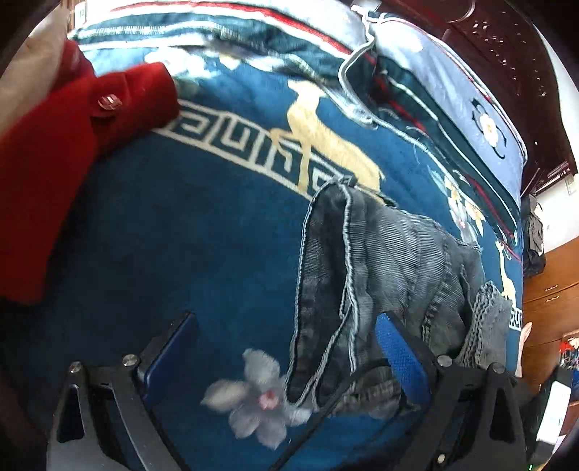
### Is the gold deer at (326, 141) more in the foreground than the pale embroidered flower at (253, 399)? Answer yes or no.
No

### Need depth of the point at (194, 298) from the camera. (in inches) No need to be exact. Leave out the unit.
6

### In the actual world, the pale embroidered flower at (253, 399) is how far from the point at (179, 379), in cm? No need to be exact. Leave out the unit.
5

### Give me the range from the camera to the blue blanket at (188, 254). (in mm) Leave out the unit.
148

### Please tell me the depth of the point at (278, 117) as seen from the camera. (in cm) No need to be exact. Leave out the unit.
23

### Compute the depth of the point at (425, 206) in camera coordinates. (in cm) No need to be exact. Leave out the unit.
28

